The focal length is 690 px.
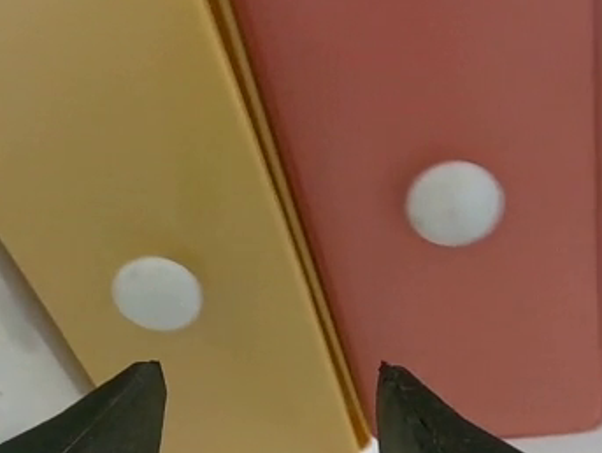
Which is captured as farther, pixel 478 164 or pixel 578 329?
pixel 578 329

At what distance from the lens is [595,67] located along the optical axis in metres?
0.142

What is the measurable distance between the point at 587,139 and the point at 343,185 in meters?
0.054

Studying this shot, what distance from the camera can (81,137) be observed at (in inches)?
5.83

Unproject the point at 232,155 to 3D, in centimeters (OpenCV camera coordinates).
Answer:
(-1.5, -1.5, 14.8)

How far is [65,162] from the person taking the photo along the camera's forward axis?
152 millimetres

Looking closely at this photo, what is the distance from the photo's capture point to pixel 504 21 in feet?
0.453

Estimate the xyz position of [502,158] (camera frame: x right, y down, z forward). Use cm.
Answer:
(4.5, -1.5, 15.5)

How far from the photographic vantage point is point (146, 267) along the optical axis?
163 mm

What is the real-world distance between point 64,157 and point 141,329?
0.051 meters

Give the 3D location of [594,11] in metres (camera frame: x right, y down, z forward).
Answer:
(0.056, -0.041, 0.135)

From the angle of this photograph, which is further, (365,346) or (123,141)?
(365,346)

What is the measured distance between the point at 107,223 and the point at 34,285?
1.23 inches

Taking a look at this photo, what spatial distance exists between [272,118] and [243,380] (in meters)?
0.073

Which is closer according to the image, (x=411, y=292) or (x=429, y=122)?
(x=429, y=122)

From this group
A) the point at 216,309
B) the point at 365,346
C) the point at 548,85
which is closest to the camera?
the point at 548,85

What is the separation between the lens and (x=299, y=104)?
153mm

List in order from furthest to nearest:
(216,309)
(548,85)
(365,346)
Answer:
(365,346) → (216,309) → (548,85)

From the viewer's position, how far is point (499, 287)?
176mm

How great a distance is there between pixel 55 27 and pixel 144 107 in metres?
0.022

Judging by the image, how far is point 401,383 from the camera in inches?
4.98

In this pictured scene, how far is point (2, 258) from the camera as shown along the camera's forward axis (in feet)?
0.569

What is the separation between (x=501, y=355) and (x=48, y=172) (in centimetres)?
12.8
